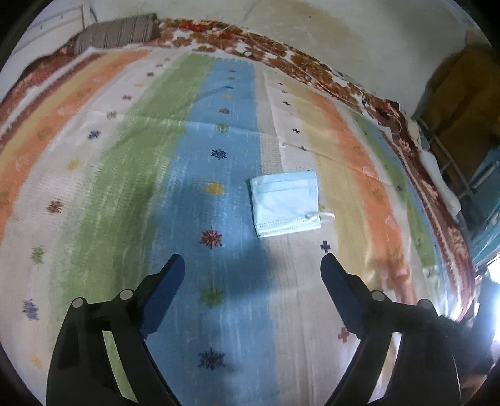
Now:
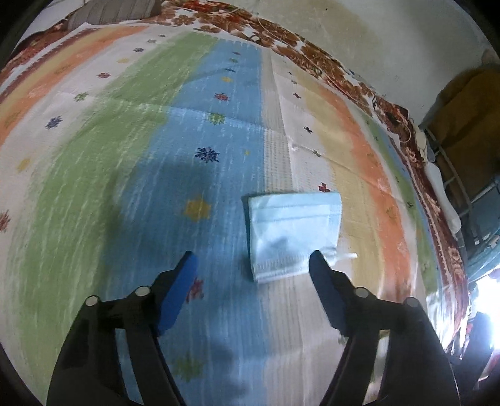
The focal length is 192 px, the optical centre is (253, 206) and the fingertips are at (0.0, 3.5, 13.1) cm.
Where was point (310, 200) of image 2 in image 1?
[293, 177]
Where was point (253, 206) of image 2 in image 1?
[253, 184]
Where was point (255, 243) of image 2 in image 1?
[256, 208]
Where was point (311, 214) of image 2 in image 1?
[294, 186]
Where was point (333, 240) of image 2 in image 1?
[314, 206]
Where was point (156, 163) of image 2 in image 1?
[183, 161]
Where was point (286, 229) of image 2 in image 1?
[277, 198]
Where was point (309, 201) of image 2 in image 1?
[293, 178]
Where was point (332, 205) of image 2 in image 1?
[309, 179]
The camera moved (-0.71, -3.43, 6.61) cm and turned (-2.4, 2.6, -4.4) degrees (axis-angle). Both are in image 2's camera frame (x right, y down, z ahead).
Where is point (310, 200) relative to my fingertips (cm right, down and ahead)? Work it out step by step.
Same point in image 1: (293, 177)
Lens distortion: small
Corrected for the turn = (293, 177) rotated by (2.4, -2.6, 4.4) degrees = (287, 172)
Disparity in y = 172 - 200 = -28 px
Pixels from centre = 172 - 206 = -34 px
Depth = (focal length × move down - pixels from centre × move ahead) / disparity = (192 × (-3.43) - (-34) × 6.61) / (-28) = (-658.56 - (-224.74)) / (-28) = -433.82 / (-28) = 15.5 cm
Right of the camera ≈ 4.8 cm
Down from the camera ≈ -0.5 cm
From the fingertips = (right, down, depth) - fingertips = (4.8, -0.5, 15.5) - (0.0, 3.5, 13.1) = (4.8, -4.0, 2.4) cm
Between the fingers? no
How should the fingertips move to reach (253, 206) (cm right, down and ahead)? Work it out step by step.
Same point in image 1: (253, 184)
Lens distortion: small
Corrected for the turn = (253, 184) rotated by (2.4, -2.6, 4.4) degrees = (246, 176)
Disparity in y = 176 - 206 = -30 px
Pixels from centre = 176 - 206 = -30 px
Depth = (focal length × move down - pixels from centre × move ahead) / disparity = (192 × (-3.43) - (-30) × 6.61) / (-30) = (-658.56 - (-198.3)) / (-30) = -460.26 / (-30) = 15.3 cm
Right of the camera = (x - centre x) × depth / focal length = (253 - 253) × 15.3 / 192 = 0.0 cm
Down from the camera = (y - centre y) × depth / focal length = (206 - 206) × 15.3 / 192 = 0.0 cm
From the fingertips = (right, down, depth) - fingertips = (0.0, 0.0, 15.3) - (0.0, 3.5, 13.1) = (0.0, -3.5, 2.2) cm
Between the fingers? no
